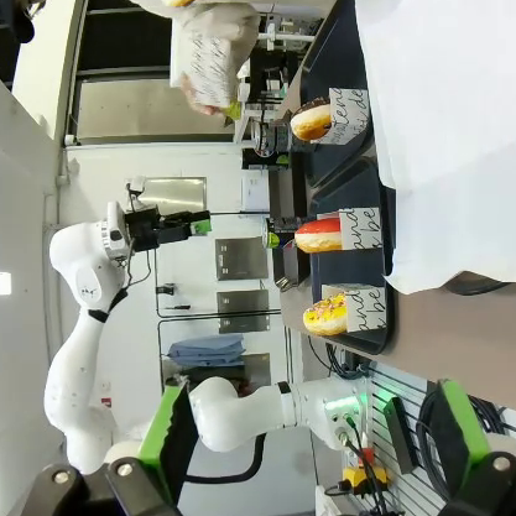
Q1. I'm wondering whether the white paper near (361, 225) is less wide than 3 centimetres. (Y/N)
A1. N

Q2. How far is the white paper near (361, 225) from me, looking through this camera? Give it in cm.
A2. 56.3

